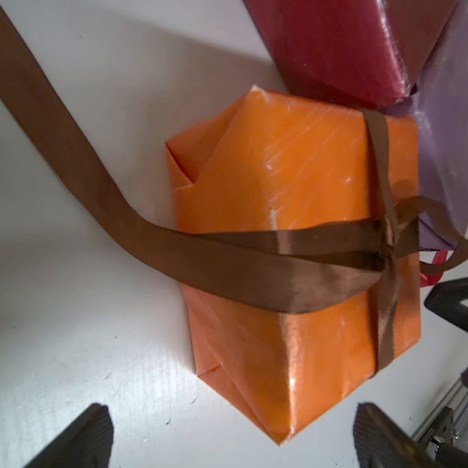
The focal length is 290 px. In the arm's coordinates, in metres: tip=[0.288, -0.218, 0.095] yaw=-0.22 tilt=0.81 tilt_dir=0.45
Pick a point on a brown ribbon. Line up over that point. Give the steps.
Brown ribbon: at (335, 259)
Where the gripper would land: (141, 355)
Offset right in the picture: about 0.056 m
Offset up in the picture: about 0.049 m
Picture right, in the arm's axes = (cos(yaw), sin(yaw)) = (cos(-0.22), sin(-0.22)) = (0.976, -0.218)
Picture up, in the arm's axes = (-sin(yaw), cos(yaw)) = (0.218, 0.976)
Move = offset right * picture right + offset up * picture up = 0.056 * (0.976, -0.218) + 0.049 * (0.218, 0.976) = (0.065, 0.036) m
Goal = tip + move = (0.288, -0.218) + (0.065, 0.036) = (0.353, -0.182) m
Distance to move = sqrt(0.065^2 + 0.036^2) = 0.074 m
Lined up before moving (within 0.02 m)? 0.074 >= 0.02, so no
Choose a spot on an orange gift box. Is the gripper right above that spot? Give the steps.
Orange gift box: at (270, 166)
Where the gripper would land: (141, 355)
Offset right in the picture: about 0.016 m
Offset up in the picture: about 0.080 m
Picture right, in the arm's axes = (cos(yaw), sin(yaw)) = (cos(-0.22), sin(-0.22)) = (0.976, -0.218)
Picture up, in the arm's axes = (-sin(yaw), cos(yaw)) = (0.218, 0.976)
Move = offset right * picture right + offset up * picture up = 0.016 * (0.976, -0.218) + 0.080 * (0.218, 0.976) = (0.033, 0.075) m
Goal = tip + move = (0.288, -0.218) + (0.033, 0.075) = (0.321, -0.143) m
Distance to move = sqrt(0.033^2 + 0.075^2) = 0.082 m
Lined up (within 0.02 m)? 0.082 >= 0.02, so no
